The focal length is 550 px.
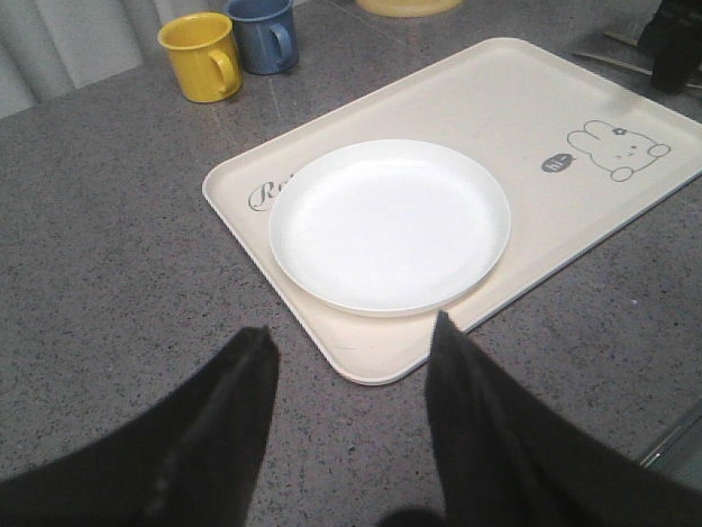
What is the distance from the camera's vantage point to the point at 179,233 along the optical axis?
1.510 feet

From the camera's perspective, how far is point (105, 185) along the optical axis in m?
0.51

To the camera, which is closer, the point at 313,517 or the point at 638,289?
the point at 313,517

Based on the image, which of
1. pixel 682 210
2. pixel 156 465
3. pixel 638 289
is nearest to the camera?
pixel 156 465

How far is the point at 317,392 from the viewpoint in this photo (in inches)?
13.87

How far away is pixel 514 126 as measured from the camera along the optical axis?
506mm

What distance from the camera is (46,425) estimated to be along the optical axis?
0.36 metres

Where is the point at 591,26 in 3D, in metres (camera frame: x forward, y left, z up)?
(0.610, -0.269, 0.265)

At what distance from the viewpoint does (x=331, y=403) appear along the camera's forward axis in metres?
0.35

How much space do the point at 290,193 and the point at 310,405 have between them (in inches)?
7.09

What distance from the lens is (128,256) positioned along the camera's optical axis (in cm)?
44.9

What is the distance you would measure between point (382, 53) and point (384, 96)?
0.10 meters

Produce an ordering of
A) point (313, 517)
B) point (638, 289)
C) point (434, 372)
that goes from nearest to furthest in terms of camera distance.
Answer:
point (434, 372)
point (313, 517)
point (638, 289)

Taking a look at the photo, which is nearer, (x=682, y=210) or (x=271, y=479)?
(x=271, y=479)

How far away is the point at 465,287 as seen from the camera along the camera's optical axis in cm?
38.0

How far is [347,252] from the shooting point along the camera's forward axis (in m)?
0.42

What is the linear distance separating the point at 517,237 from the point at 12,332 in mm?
380

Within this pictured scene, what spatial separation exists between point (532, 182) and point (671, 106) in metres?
0.17

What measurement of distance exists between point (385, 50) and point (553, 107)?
0.685 feet

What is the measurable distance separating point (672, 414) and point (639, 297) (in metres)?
0.08

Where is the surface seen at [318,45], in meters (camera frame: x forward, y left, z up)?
(0.648, 0.039, 0.260)

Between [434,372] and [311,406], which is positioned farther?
[311,406]

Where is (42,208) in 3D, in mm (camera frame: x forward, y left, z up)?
(501, 279, 50)
